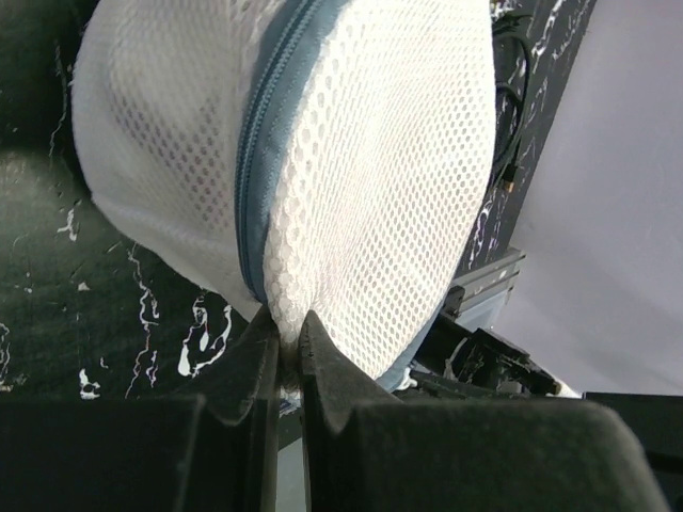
foreground pick, pixel (69, 187) vs pixel (174, 307): pixel (69, 187)
far object pixel (158, 94) vs pixel (528, 44): pixel (528, 44)
greater camera distance (pixel (662, 54), pixel (105, 43)): pixel (662, 54)
estimated depth of pixel (593, 142) (cm): 63.8
